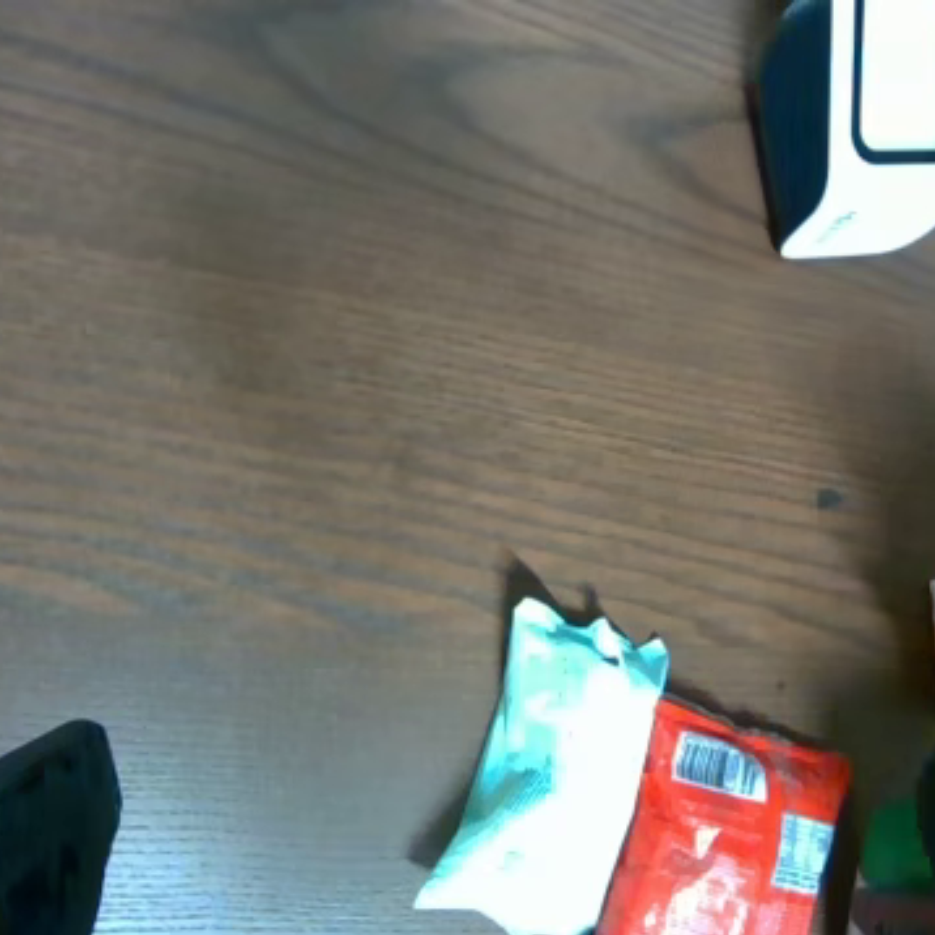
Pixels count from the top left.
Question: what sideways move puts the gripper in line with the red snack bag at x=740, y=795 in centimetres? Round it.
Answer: 10 centimetres to the right.

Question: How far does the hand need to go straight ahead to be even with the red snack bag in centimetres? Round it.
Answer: ~19 centimetres.

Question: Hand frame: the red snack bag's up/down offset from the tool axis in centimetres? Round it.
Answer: 21 centimetres down.

